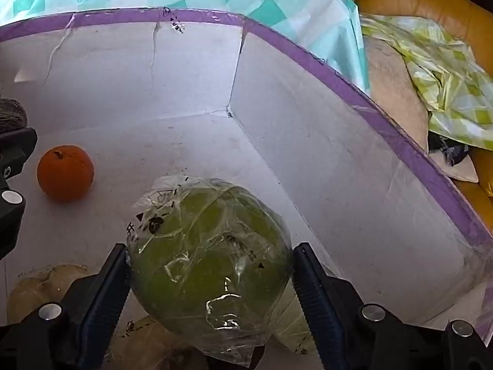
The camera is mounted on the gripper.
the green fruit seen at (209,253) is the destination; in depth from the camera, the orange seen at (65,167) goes closer
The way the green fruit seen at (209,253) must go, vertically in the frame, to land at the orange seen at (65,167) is up.
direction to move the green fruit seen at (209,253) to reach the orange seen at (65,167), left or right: left
